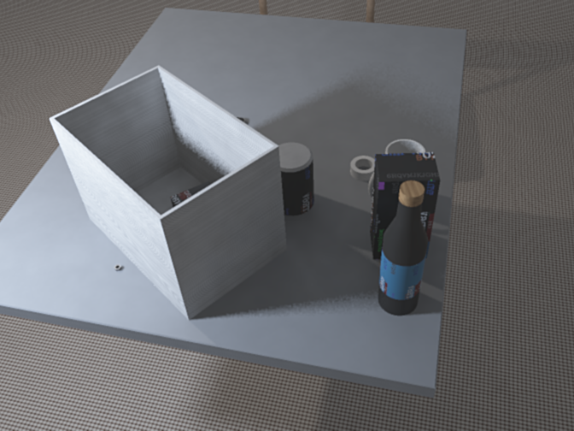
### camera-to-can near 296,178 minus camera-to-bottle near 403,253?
~18.7 cm

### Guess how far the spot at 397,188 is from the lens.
~87.8 cm

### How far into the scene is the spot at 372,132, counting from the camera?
~121.7 cm

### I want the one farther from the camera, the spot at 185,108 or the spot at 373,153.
the spot at 373,153

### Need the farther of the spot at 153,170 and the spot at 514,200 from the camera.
the spot at 514,200

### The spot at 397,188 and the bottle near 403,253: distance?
~10.9 cm

